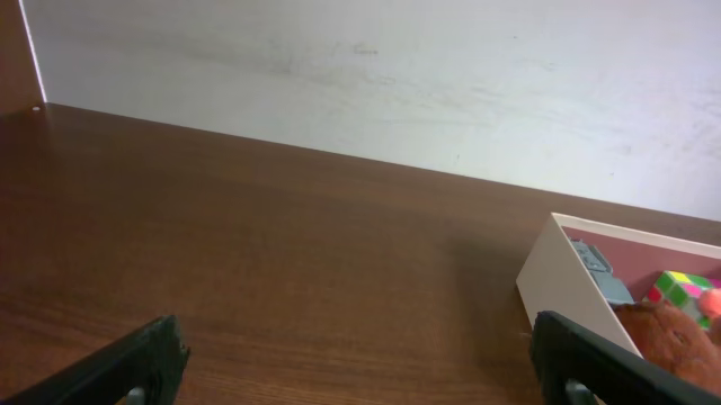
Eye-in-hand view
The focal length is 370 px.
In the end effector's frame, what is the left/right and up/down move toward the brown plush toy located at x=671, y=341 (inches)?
8.5 right; 4.9 down

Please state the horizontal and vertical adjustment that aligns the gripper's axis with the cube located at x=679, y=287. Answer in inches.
12.1 right; 6.1 down

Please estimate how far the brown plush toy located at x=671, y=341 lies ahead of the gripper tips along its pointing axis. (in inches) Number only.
4.5

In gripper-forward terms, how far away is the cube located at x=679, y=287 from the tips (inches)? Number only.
8.2

